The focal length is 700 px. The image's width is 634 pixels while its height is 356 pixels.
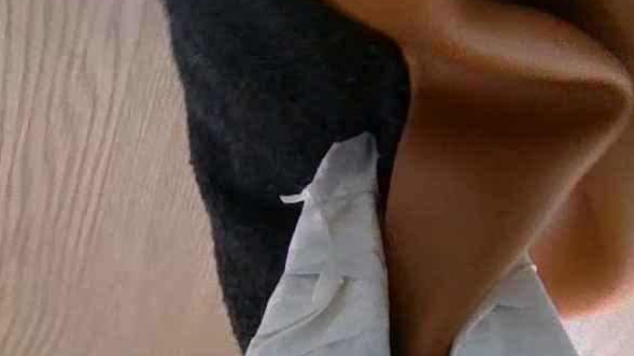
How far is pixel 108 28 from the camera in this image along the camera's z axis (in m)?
0.306

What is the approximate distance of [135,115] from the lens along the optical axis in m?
0.336

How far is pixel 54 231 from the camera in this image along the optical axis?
13.50 inches

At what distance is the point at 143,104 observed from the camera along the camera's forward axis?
0.335 meters

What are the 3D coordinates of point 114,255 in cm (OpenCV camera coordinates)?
(-10.7, 4.1, 37.3)

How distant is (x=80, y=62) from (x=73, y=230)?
8.9 centimetres

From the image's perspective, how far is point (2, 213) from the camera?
323 mm

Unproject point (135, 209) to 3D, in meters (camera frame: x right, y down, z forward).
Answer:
(-0.093, 0.016, 0.364)

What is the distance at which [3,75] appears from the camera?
29.1 centimetres

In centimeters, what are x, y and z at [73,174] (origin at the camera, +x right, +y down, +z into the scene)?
(-11.4, -0.1, 33.3)

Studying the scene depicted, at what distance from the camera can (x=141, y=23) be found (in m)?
0.313

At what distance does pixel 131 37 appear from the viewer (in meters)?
0.313

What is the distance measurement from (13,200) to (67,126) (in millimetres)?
43

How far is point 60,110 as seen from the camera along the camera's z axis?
0.313 meters
